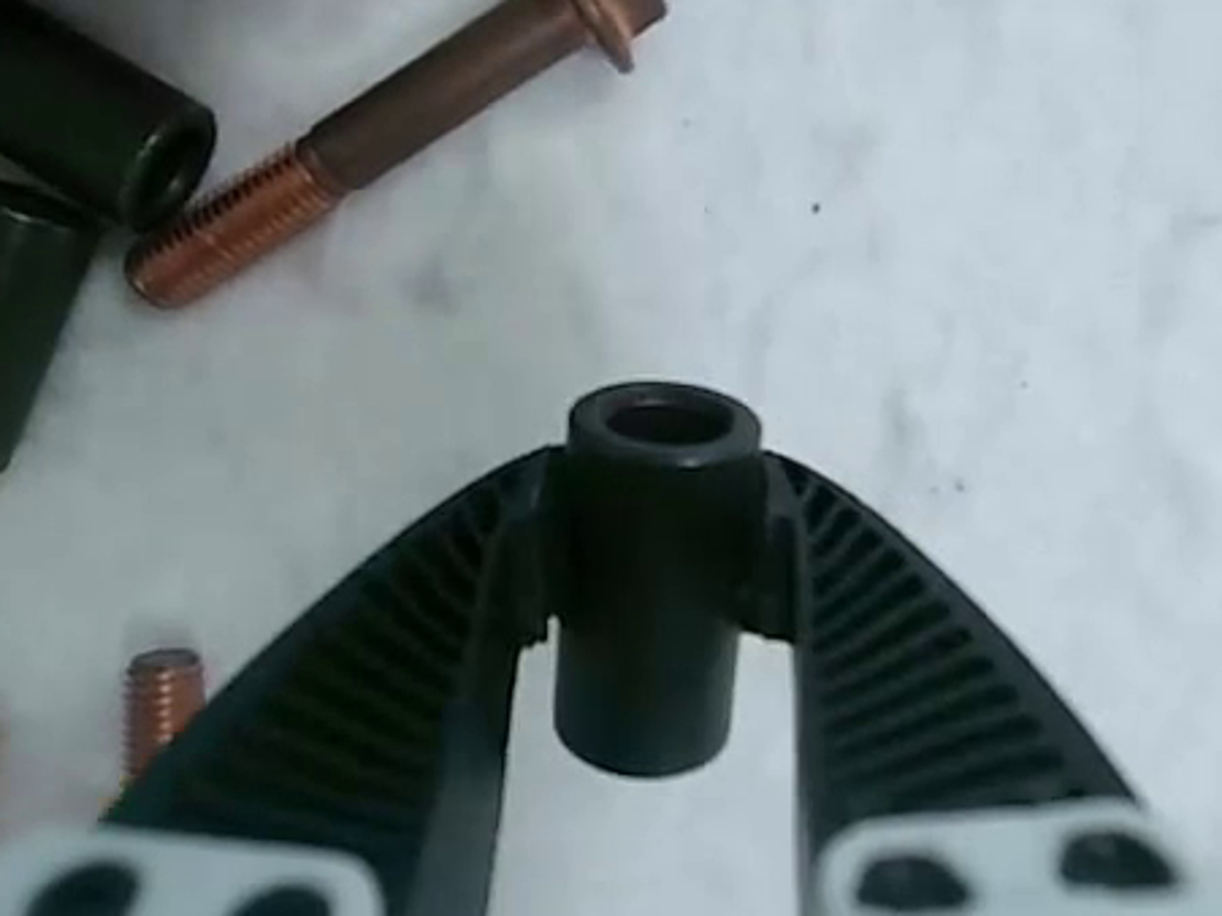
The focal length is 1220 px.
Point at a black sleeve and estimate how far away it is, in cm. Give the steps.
Position in the image: (657, 605)
Endpoints: (674, 383), (674, 776)
Span in the image = 776 − 383 = 393 px
Real span ≈ 4.1 cm
Distance from the camera = focal length × real span / span in the image = 1220 × 4.1 / 393 = 12.7 cm
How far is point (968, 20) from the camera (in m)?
0.157
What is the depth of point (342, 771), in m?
0.087
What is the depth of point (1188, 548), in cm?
15.8
